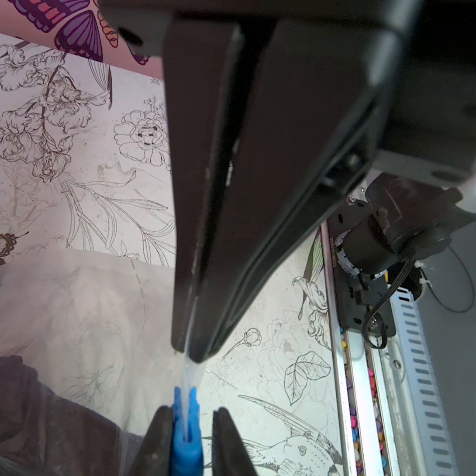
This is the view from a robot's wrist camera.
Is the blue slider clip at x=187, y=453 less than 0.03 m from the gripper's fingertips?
Yes.
